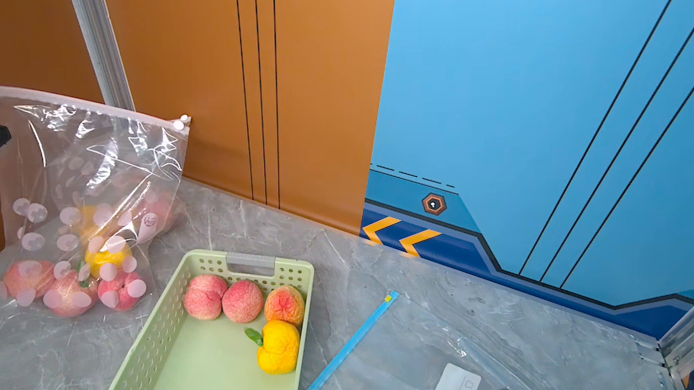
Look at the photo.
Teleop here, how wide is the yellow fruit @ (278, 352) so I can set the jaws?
about 5.1 cm
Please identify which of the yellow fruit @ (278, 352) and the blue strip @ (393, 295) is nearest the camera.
the yellow fruit
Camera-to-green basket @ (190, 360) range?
about 50.4 cm
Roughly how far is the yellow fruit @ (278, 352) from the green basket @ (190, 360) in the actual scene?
about 14.2 cm
